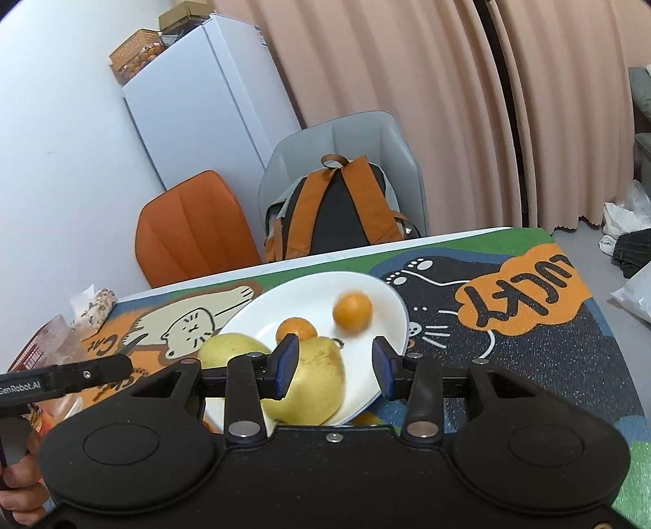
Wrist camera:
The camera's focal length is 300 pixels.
How far off is the white fridge seen at (204, 102) from whoever took this picture?
Options: 922mm | 460mm | 651mm | 325mm
Answer: 922mm
Say whether the spot at (313, 415) is located less than 500mm from the camera that shot this.
Options: No | Yes
Answer: Yes
The white plate seen at (309, 297) nearer to the lens than the spot at (520, 143)?
Options: No | Yes
Answer: Yes
Guess how far the spot at (376, 99) is from the lens.
Options: 688mm | 4164mm | 1254mm | 2285mm
Answer: 1254mm
Hey, which is nearer the camera, the spot at (215, 160) or the spot at (393, 162)?
Options: the spot at (215, 160) | the spot at (393, 162)
Answer: the spot at (393, 162)
I'd like the distance from the camera to the spot at (422, 320).
Options: 291mm | 468mm | 181mm | 751mm
Answer: 291mm
Tell me how far into the scene the spot at (250, 192) sits, measured from the camera.
Options: 1100mm | 1953mm
Answer: 1100mm
